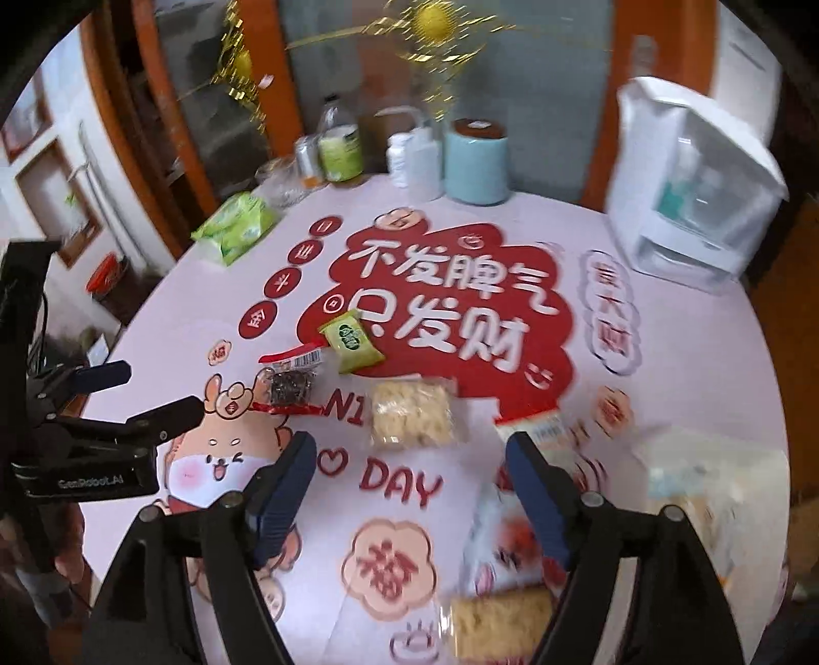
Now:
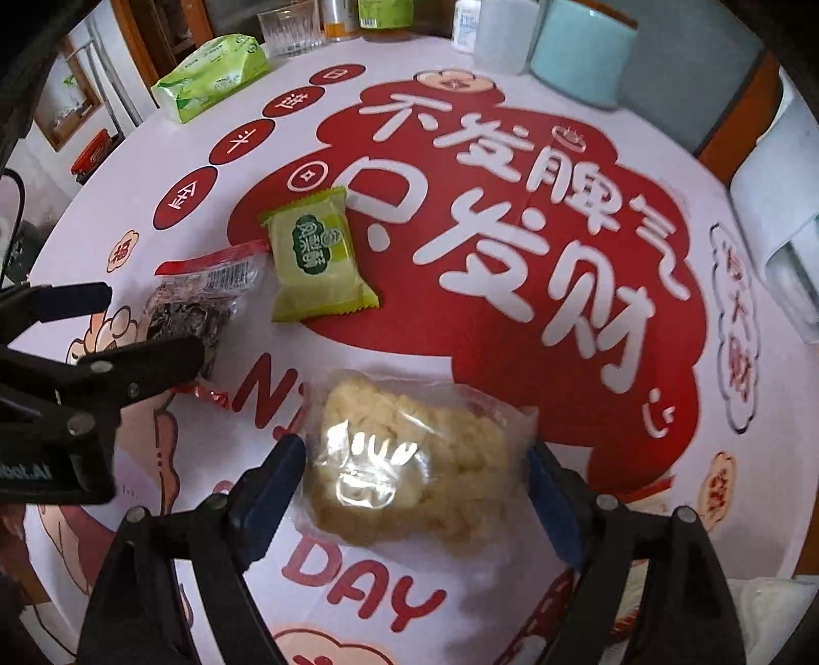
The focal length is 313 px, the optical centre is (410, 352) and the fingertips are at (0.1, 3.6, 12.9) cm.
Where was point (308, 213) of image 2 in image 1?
[343, 324]
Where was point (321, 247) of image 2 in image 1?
[354, 338]
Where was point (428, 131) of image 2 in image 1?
[389, 265]
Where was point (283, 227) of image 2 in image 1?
[333, 332]
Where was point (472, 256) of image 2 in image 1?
[422, 329]
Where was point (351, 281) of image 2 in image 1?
[371, 350]
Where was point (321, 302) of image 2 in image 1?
[359, 361]
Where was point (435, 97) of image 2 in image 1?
[389, 238]
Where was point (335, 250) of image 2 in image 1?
[361, 338]
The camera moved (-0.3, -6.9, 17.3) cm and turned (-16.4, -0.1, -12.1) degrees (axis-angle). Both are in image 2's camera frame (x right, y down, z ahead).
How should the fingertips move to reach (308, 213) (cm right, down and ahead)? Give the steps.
Match in image 1: (343, 324)
Lens distortion: too large to triangulate
Estimated depth ≈ 14.2 cm
Right of the camera ≈ -5.2 cm
Down from the camera ≈ -7.1 cm
Offset = (right, down, depth) − fingertips = (-5.2, -7.1, 14.2) − (0.1, 3.6, 12.9) = (-5.3, -10.7, 1.3) cm
Is that point where the fingertips would close? no
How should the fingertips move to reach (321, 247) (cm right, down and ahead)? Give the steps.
Match in image 1: (354, 338)
Lens distortion: too large to triangulate
Estimated depth ≈ 13.5 cm
Right of the camera ≈ -4.1 cm
Down from the camera ≈ -4.8 cm
Offset = (right, down, depth) − fingertips = (-4.1, -4.8, 13.5) − (0.1, 3.6, 12.9) = (-4.2, -8.4, 0.6) cm
Is that point where the fingertips would close? no
